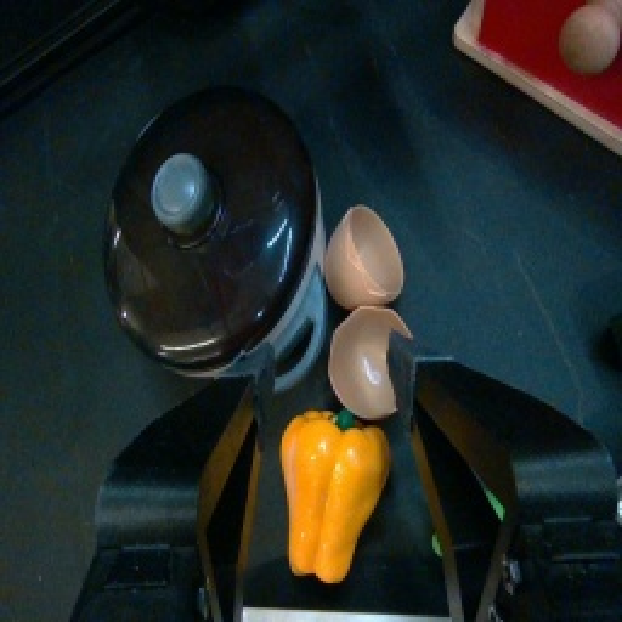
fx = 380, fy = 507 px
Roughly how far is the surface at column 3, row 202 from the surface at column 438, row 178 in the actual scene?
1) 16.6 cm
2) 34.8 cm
2)
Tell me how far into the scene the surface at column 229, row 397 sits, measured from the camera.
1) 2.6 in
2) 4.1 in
2)
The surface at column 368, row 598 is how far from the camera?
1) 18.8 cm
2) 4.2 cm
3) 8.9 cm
1)
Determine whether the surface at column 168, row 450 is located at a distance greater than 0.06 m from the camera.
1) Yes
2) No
1)
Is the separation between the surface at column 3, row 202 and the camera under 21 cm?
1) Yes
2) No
2)
